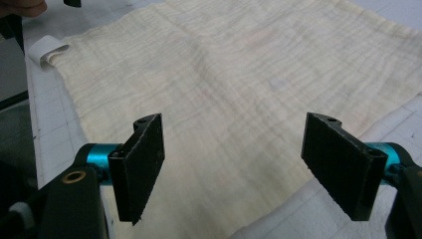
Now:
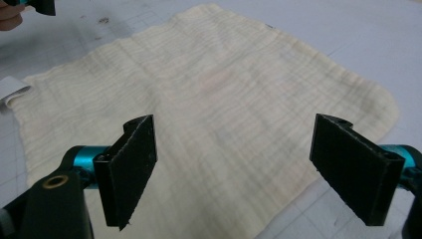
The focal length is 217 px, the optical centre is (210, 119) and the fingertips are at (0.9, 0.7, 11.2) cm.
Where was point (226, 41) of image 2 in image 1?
[264, 3]
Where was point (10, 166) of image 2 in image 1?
[59, 115]
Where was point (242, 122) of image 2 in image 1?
[293, 72]
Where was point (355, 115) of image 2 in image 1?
[413, 63]
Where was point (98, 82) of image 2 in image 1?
[137, 40]
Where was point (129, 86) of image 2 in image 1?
[171, 43]
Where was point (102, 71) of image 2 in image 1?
[139, 31]
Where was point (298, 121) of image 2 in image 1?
[351, 70]
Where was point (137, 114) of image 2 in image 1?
[183, 66]
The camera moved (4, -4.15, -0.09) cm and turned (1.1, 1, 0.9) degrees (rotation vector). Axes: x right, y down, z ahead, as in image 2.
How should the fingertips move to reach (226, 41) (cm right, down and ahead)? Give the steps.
In image 1: (264, 3)
Lens distortion: small
With the camera's turn undone = (264, 3) rotated by (-1.1, -1, -0.9) degrees = (258, 8)
Shift in y = 8 - 41 = -33 px
Pixels from centre = 8 - 119 = -111 px
Depth = (focal length · move down - pixels from centre · move ahead) / shift = (217 · (-4.15) - (-111) · (-0.09)) / (-33) = (-900.55 - 9.99) / (-33) = -910.54 / (-33) = 27.6 cm
Right of the camera = (x - centre x) · depth / focal length = (226 - 210) · 27.6 / 217 = 2.0 cm
Down from the camera = (y - centre y) · depth / focal length = (41 - 119) · 27.6 / 217 = -9.9 cm
From the fingertips = (right, down, depth) - fingertips = (2.0, -9.9, 27.6) - (0.9, 0.7, 11.2) = (1.1, -10.6, 16.4) cm
Between the fingers? no
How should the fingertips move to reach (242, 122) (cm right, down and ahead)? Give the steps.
In image 1: (293, 72)
Lens distortion: small
With the camera's turn undone = (293, 72) rotated by (-1.1, -1, -0.9) degrees = (288, 75)
Shift in y = 75 - 122 = -47 px
Pixels from centre = 75 - 119 = -44 px
Depth = (focal length · move down - pixels from centre · move ahead) / shift = (217 · (-4.15) - (-44) · (-0.09)) / (-47) = (-900.55 - 3.96) / (-47) = -904.51 / (-47) = 19.2 cm
Right of the camera = (x - centre x) · depth / focal length = (242 - 210) · 19.2 / 217 = 2.8 cm
Down from the camera = (y - centre y) · depth / focal length = (122 - 119) · 19.2 / 217 = 0.3 cm
From the fingertips = (right, down, depth) - fingertips = (2.8, 0.3, 19.2) - (0.9, 0.7, 11.2) = (1.9, -0.4, 8.0) cm
Between the fingers? no
